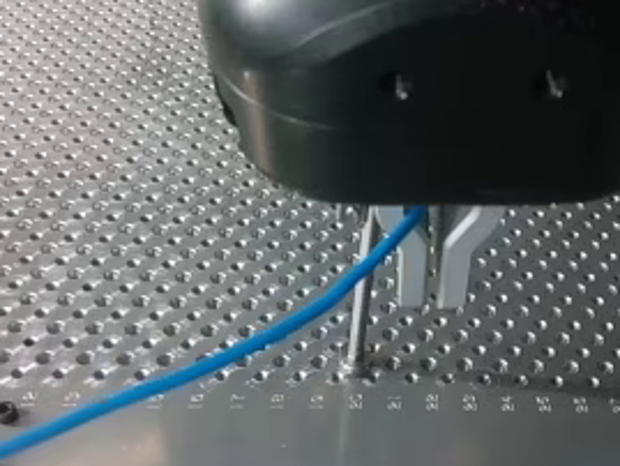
Along the camera's viewing axis, the post at (360, 317) is 13.6 inches out.
The estimated depth of pixel (167, 250) from the camera is 17.1 inches.
From where the picture was taken, pixel (19, 361) is about 14.7 inches away.
From where the picture was taken, pixel (12, 114) is about 21.1 inches away.
The camera sees pixel (70, 174) at a depth of 19.2 inches.
The photo places pixel (21, 303) at a depth of 15.9 inches.
Looking through the camera, pixel (339, 460) is about 13.1 inches away.
The distance from the camera to pixel (169, 423) is 13.6 inches.
